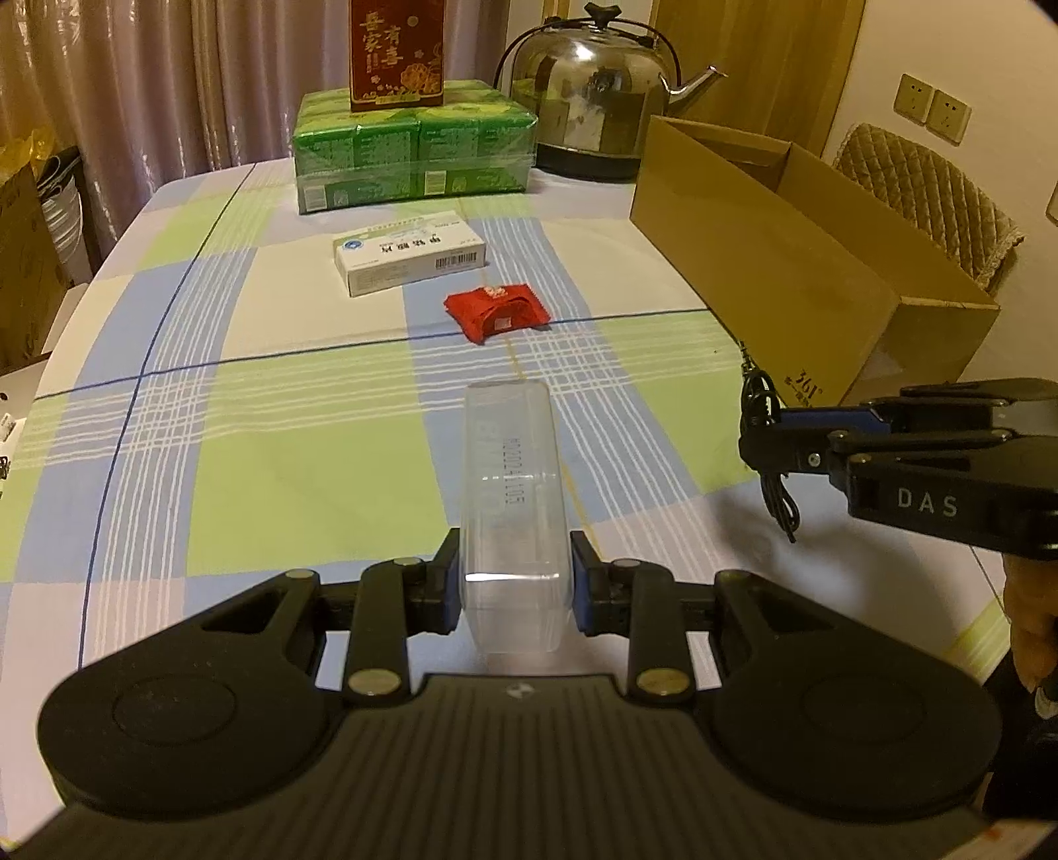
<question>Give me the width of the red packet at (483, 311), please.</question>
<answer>3.5 cm</answer>
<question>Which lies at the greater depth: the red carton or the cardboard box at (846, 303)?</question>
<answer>the red carton</answer>
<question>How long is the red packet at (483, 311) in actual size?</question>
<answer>6.3 cm</answer>
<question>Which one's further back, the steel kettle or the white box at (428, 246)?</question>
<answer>the steel kettle</answer>
